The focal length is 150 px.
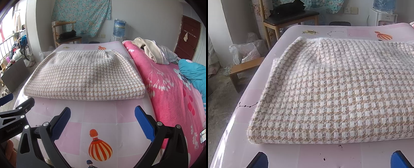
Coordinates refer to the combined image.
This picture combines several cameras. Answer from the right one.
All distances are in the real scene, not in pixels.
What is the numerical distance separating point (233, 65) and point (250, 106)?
1382 millimetres

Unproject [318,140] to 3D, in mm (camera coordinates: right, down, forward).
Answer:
(10, 78, 204)

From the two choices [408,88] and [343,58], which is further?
[343,58]

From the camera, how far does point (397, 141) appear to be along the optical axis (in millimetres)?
202

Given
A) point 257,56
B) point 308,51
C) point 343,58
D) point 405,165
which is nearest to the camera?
point 405,165

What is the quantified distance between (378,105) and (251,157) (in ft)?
0.714

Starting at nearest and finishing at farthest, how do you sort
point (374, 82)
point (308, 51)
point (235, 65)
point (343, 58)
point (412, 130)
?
1. point (412, 130)
2. point (374, 82)
3. point (343, 58)
4. point (308, 51)
5. point (235, 65)

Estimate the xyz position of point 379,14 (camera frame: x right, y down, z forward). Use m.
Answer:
(0.682, -0.755, 1.385)

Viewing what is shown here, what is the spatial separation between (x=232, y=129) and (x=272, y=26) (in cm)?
99.7

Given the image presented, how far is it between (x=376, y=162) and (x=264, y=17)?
1.373 m

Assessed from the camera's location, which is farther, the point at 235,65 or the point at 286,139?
the point at 235,65

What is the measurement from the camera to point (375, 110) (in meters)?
0.203

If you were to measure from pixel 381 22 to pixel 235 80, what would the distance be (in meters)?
1.492

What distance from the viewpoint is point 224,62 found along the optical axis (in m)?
1.483

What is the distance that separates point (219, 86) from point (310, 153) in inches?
53.11

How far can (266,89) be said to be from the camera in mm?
277

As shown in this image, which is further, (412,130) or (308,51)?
(308,51)

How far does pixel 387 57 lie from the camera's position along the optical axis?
0.937ft

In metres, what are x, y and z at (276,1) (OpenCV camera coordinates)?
(-0.415, -0.958, 1.561)

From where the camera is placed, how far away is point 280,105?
0.254 m

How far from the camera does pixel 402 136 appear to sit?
0.620 ft

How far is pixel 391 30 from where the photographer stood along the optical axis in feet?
1.835

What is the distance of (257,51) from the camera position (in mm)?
1362
